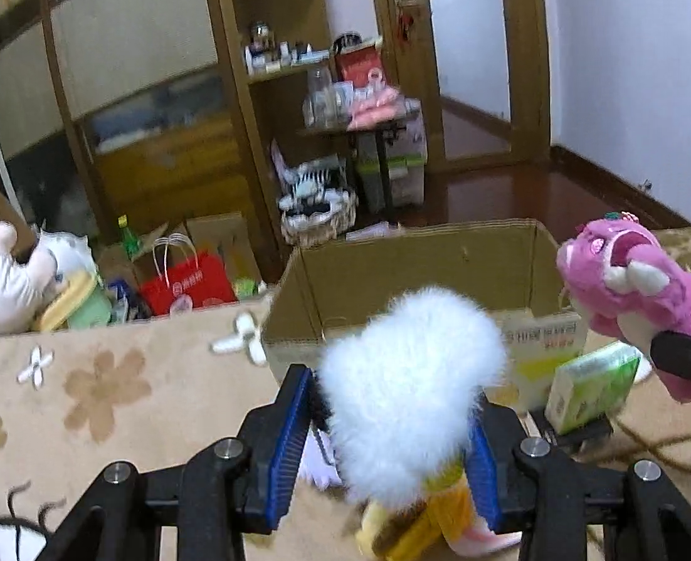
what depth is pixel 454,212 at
around 1.59 metres
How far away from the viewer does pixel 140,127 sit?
around 1.25 metres
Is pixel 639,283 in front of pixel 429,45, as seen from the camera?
yes
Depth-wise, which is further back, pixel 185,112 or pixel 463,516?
pixel 185,112
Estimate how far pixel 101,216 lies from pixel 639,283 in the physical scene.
around 1.67 metres
